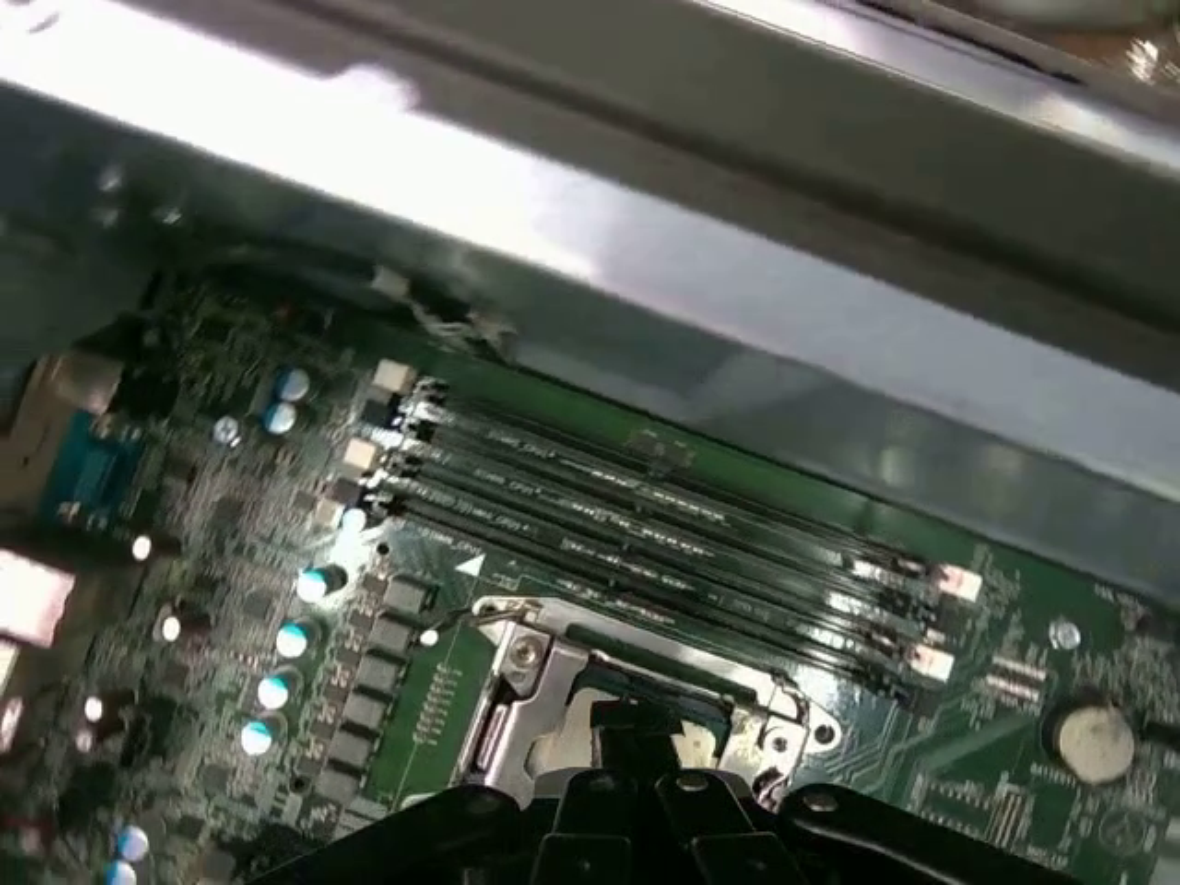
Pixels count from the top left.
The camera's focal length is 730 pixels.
For my lab report, what is the width of the round coin battery at pixel x=1092, y=740?
a. 0.4 centimetres
b. 1.2 centimetres
c. 0.7 centimetres
d. 2.2 centimetres
d. 2.2 centimetres

Depth of the round coin battery at pixel x=1092, y=740 from the viewer?
a. 11.6 centimetres
b. 18.8 centimetres
b. 18.8 centimetres

